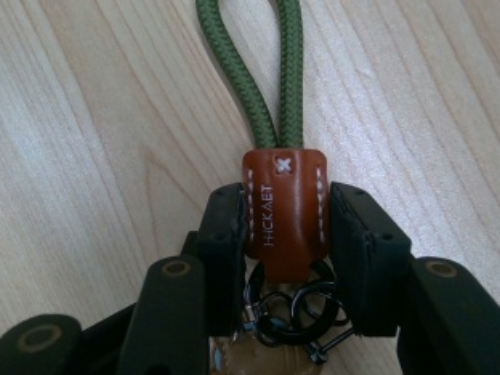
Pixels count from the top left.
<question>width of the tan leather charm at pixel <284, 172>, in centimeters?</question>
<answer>2.0</answer>
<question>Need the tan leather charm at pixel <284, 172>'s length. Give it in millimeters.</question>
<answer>33</answer>
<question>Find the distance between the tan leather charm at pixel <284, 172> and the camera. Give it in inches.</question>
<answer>3.3</answer>
